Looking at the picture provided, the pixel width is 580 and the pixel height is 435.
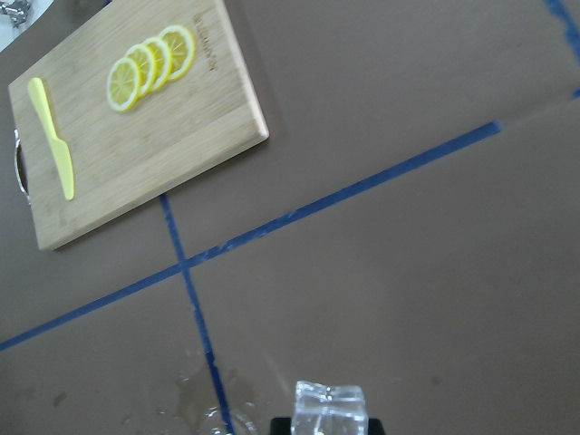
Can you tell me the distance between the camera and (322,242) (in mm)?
380

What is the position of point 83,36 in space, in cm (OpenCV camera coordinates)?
(-25.3, -21.9, 51.0)

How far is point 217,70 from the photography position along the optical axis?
423 millimetres

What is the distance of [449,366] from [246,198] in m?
0.23

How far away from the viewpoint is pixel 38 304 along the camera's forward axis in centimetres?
53.1

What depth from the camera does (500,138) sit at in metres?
0.33

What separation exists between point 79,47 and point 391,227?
434 mm

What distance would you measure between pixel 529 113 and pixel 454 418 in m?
0.24

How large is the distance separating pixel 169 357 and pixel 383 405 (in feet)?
0.74

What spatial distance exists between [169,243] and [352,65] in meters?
0.26

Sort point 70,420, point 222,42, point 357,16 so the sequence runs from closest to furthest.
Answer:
point 357,16
point 222,42
point 70,420

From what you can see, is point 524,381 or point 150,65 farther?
point 150,65

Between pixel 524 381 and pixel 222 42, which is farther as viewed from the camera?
pixel 222 42

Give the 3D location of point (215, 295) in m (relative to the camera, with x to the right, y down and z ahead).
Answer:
(-0.077, 0.081, 0.423)

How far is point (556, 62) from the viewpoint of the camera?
31.4cm

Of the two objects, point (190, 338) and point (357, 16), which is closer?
point (357, 16)

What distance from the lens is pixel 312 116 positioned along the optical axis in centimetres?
39.4

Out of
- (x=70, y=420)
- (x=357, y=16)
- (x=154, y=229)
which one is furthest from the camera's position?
(x=70, y=420)

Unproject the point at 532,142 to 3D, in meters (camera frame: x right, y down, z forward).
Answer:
(0.183, -0.056, 0.317)

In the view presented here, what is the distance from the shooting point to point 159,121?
44.9 centimetres

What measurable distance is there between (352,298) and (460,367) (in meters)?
0.10

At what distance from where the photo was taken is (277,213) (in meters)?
0.40

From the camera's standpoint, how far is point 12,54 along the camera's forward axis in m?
0.59
